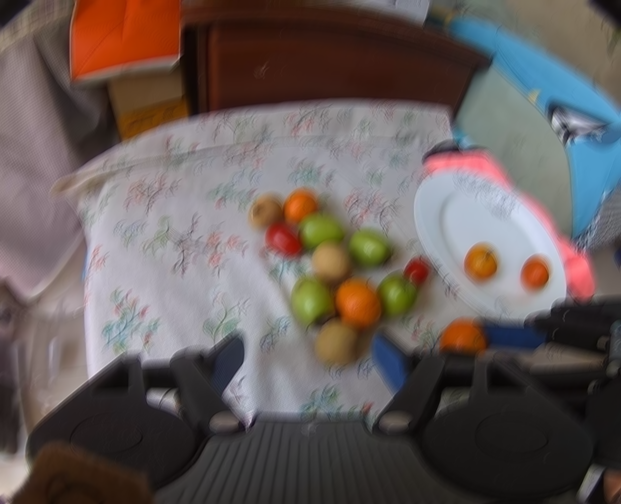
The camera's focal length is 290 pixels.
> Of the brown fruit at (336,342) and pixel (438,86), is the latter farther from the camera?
yes
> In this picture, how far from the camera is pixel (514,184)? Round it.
40 cm from the camera.
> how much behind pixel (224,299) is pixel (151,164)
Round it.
It's 8 cm deeper.
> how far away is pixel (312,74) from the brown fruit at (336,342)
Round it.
About 34 cm apart.
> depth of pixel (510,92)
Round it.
About 34 cm.
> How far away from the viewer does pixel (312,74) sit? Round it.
About 32 cm from the camera.
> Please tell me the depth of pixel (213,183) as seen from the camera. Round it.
Roughly 27 cm.
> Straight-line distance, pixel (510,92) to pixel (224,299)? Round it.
54 cm
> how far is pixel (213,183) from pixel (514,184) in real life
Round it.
Best guess: 47 cm.
